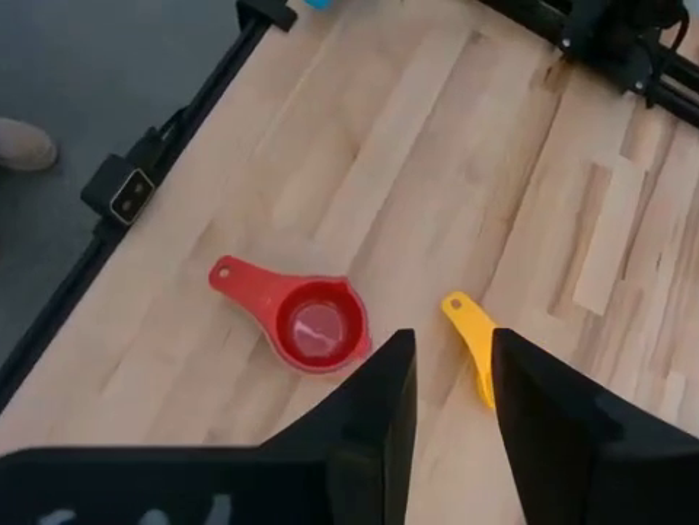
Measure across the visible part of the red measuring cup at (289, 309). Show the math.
Physical size ≈ 6.6 cm
Endpoints: (266, 333), (322, 277)
Size in the image = √((322 − 266)² + (333 − 277)²) = 79 px
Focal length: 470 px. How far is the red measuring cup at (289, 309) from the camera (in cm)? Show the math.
Depth = focal length × physical size / size in the image = 470 × 6.6 / 79 = 39.3 cm
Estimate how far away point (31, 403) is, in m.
0.380
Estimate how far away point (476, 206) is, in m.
0.521
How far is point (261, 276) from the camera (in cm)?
39.6
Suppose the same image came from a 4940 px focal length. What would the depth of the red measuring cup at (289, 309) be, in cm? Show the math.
Depth = focal length × physical size / size in the image = 4940 × 6.6 / 79 = 412.7 cm
